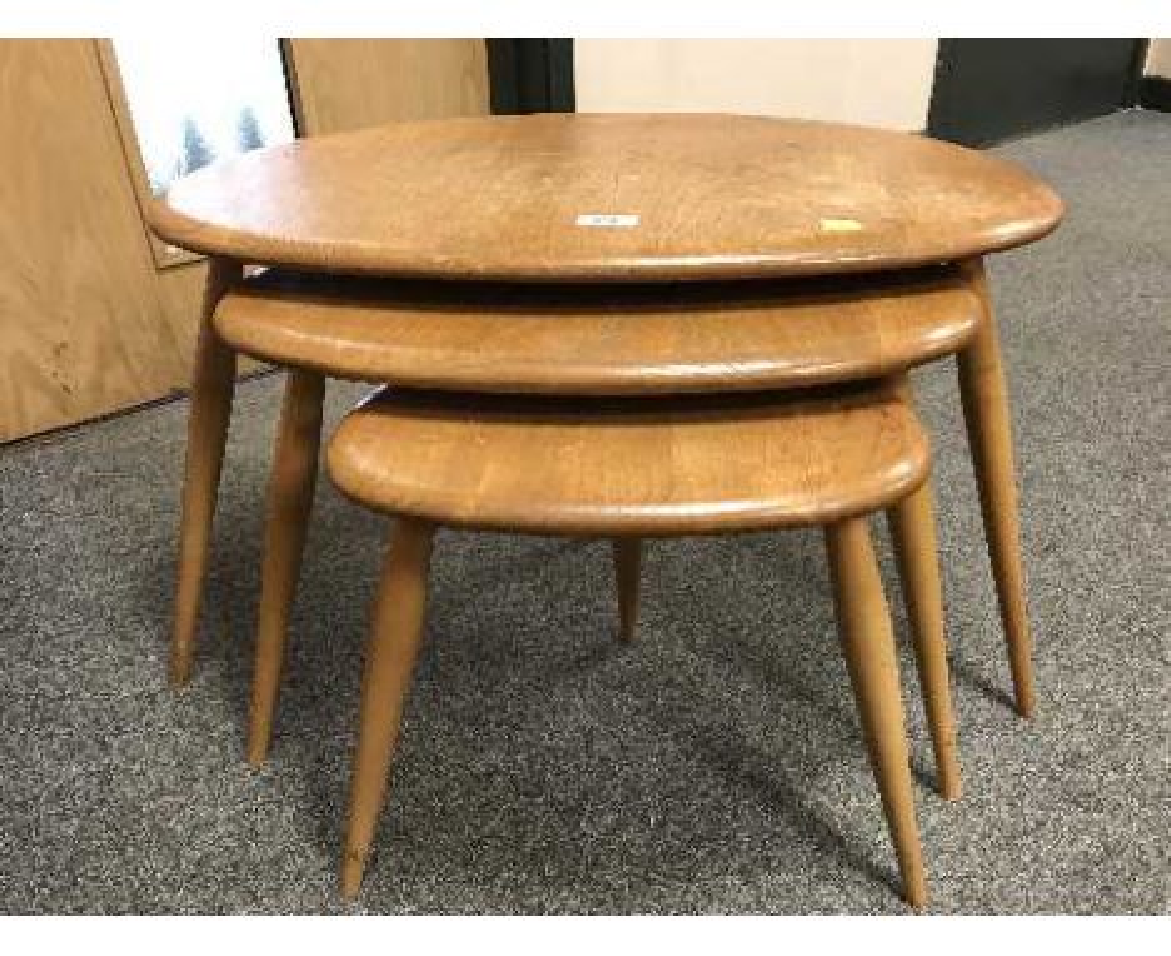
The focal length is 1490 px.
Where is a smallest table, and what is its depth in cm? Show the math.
Position in the image: (634, 504)
Edges: (334, 479), (934, 559)
Size in pixels = √((934 − 334)² + (559 − 479)²) = 605 px
True size ≈ 36.4 cm
Depth = focal length × true size ÷ size in pixels = 1490 × 36.4 ÷ 605 = 89.6 cm
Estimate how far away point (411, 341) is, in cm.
92.3
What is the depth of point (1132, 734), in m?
1.202
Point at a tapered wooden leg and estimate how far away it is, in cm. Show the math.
Position in the image: (999, 484)
Edges: (969, 264), (1024, 714)
Size in pixels = √((1024 − 969)² + (714 − 264)²) = 453 px
True size ≈ 33.5 cm
Depth = focal length × true size ÷ size in pixels = 1490 × 33.5 ÷ 453 = 110.2 cm
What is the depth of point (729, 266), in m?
0.911
